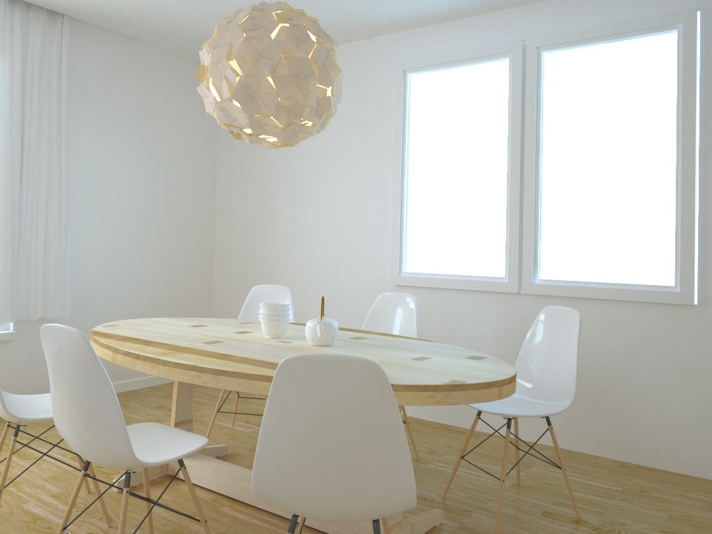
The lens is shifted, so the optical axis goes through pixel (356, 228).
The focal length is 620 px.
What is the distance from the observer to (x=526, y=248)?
3756 mm

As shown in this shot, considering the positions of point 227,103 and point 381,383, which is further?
point 227,103

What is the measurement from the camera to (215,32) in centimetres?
258

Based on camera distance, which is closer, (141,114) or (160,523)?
(160,523)

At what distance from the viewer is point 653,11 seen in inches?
135

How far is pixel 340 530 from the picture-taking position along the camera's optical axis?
2.42m

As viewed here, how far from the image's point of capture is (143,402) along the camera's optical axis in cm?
443

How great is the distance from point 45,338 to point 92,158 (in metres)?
2.89

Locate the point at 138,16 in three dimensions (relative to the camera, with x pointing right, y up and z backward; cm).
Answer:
(-150, 146, -423)

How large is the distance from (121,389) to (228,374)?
9.91 ft

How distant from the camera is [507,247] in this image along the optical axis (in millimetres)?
3847

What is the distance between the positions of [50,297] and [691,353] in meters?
3.96

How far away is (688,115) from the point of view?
327cm

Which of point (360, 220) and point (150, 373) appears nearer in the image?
point (150, 373)

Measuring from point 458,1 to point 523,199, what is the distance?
51.1 inches

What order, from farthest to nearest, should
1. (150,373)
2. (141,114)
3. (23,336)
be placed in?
(141,114), (23,336), (150,373)

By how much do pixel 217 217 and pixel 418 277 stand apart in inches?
83.4

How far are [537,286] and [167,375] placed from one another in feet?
7.58

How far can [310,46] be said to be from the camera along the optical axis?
8.24 feet

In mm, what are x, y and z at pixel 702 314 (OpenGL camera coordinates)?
(1825, -455, -3240)

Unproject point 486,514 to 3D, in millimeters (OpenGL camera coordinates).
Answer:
(573, -1256, -2703)

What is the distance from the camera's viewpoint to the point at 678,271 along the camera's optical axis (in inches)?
129

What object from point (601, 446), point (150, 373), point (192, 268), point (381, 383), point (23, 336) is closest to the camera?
point (381, 383)
